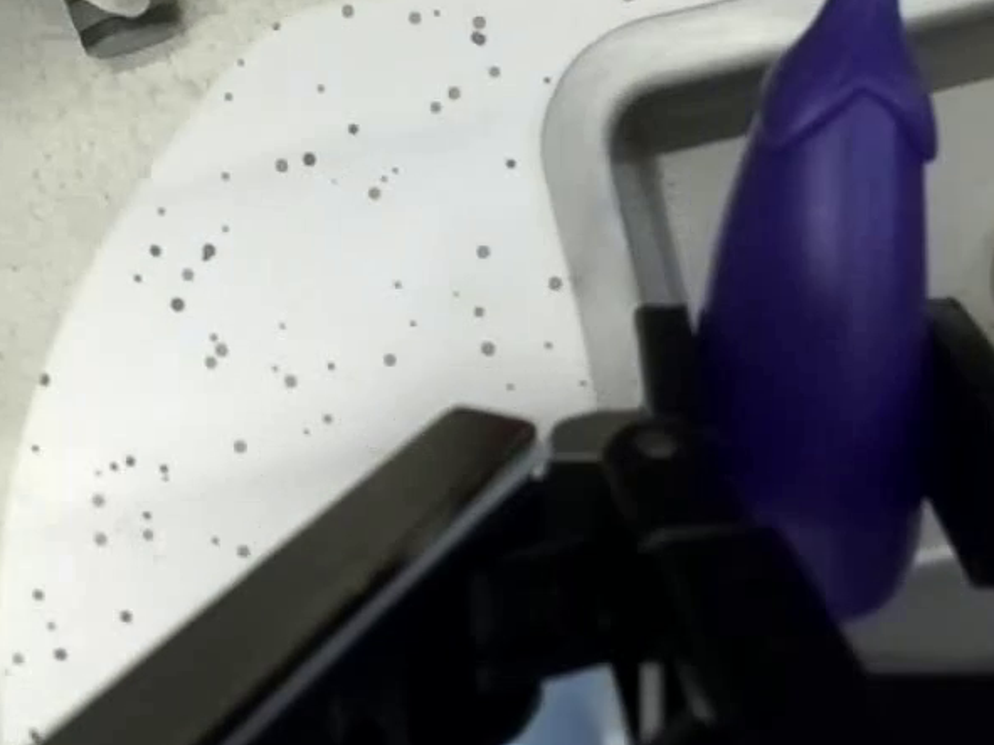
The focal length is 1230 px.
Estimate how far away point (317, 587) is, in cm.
10.0
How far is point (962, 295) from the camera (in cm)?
33.3
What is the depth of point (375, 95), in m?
0.27
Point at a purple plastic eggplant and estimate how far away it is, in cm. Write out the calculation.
Location: (821, 296)
Edge pixels: (710, 278), (925, 282)
Size in pixels = sqrt((925 - 710)**2 + (282 - 278)**2) = 215 px
True size ~ 2.6 cm
Distance from the camera = focal length * true size / size in pixels = 1230 * 2.6 / 215 = 14.9 cm
